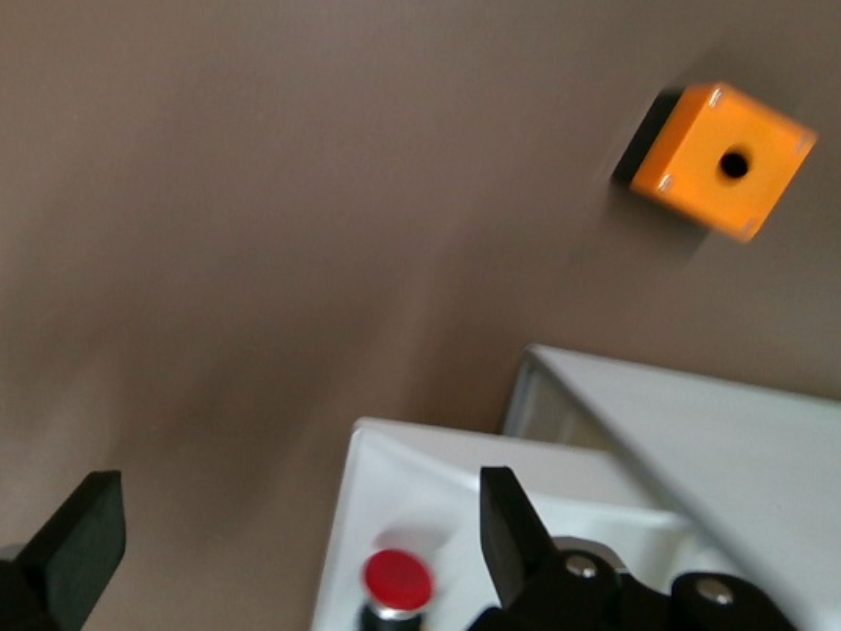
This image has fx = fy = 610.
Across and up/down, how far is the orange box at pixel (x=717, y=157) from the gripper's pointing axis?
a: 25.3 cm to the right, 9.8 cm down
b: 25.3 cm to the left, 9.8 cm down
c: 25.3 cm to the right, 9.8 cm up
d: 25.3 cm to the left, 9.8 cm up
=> c
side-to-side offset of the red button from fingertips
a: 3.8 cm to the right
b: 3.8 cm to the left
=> a
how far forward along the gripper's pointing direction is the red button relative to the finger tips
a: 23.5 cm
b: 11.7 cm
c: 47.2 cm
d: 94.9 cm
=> b
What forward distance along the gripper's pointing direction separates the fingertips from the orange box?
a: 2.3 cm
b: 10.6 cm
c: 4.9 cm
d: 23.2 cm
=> d
